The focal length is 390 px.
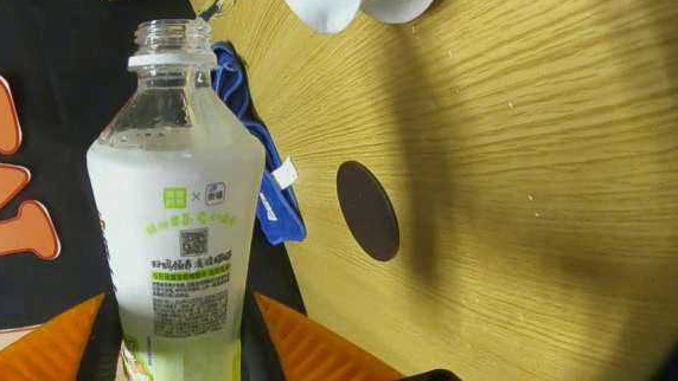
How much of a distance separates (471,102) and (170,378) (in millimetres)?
174

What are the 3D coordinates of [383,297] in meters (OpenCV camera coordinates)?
(0.047, 0.107, 0.330)

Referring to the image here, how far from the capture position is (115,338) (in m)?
0.108

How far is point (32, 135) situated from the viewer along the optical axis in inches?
16.91

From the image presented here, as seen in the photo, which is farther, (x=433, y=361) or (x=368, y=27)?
(x=433, y=361)

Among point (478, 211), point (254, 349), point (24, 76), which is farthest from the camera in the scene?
point (24, 76)

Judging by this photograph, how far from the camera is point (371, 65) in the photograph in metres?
0.218

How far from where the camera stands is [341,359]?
10.9cm

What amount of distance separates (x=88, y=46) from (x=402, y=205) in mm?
546

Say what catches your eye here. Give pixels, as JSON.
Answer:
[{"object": "counter", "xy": [543, 98]}]

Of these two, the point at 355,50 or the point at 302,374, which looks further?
the point at 355,50

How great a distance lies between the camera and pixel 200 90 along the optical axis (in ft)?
0.330

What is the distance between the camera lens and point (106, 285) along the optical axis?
51.9cm

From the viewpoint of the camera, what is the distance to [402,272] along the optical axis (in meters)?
0.286

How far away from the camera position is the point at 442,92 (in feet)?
0.579

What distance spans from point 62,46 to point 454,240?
614 mm

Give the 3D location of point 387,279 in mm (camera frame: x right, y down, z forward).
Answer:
(46, 84, 315)

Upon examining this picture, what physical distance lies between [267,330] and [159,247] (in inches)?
2.11
